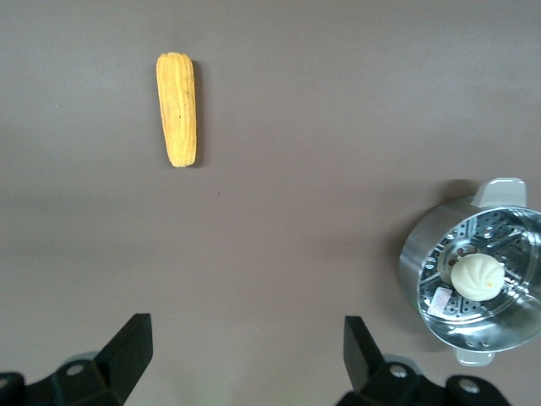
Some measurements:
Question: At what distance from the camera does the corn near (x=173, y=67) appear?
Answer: 439 mm or so.

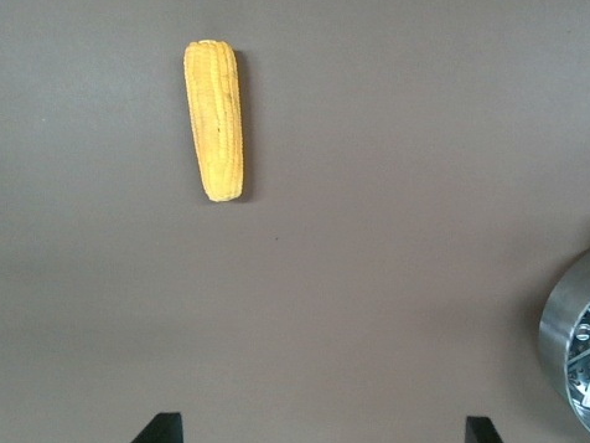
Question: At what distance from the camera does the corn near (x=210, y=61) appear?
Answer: 457 mm or so.

